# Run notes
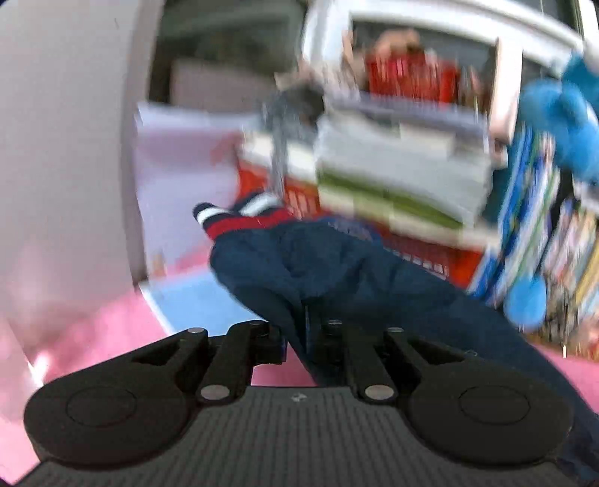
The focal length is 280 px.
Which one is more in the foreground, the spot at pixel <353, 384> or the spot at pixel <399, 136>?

The spot at pixel <353, 384>

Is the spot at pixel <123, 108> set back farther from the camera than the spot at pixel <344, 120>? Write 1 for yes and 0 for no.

0

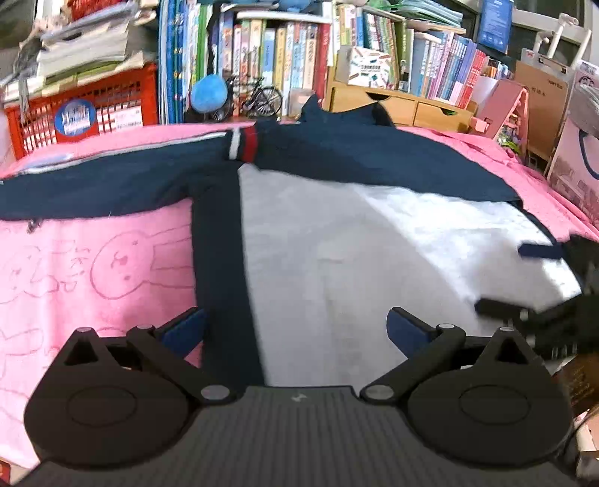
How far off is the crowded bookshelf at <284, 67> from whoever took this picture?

Approx. 52.0cm

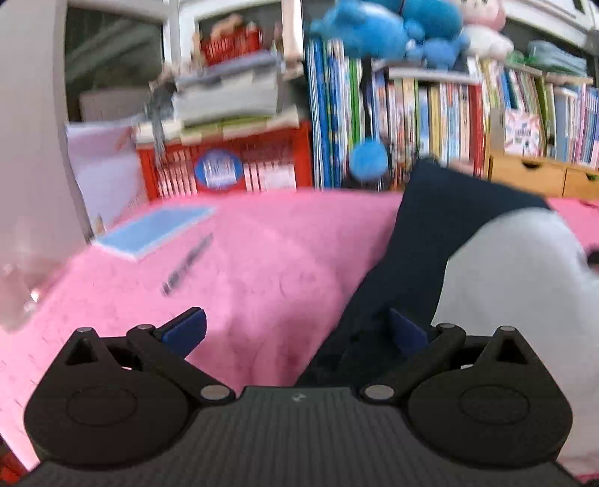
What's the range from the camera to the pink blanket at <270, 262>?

Approx. 30.0cm

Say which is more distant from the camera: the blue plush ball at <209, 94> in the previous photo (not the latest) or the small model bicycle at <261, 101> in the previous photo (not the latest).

The small model bicycle

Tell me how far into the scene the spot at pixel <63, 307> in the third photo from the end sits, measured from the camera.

Approx. 20.7cm

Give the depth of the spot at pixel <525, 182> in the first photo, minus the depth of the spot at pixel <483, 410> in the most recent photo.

22.6cm

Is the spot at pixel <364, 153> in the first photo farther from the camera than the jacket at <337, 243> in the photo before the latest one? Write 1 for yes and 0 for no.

1

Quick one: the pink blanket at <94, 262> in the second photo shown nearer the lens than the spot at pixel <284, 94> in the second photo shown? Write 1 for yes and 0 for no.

1

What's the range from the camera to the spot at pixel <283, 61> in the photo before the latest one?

Approx. 51.3cm

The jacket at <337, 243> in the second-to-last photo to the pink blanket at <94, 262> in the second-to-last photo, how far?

Approx. 19.8cm

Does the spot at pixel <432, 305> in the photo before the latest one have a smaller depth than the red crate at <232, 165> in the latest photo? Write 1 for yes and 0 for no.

1

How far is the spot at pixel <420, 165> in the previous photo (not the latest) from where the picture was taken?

Approx. 35.4cm

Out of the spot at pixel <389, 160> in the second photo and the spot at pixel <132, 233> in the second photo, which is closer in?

The spot at pixel <132, 233> in the second photo

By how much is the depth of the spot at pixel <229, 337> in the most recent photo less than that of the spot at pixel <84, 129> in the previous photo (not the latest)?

19.4cm

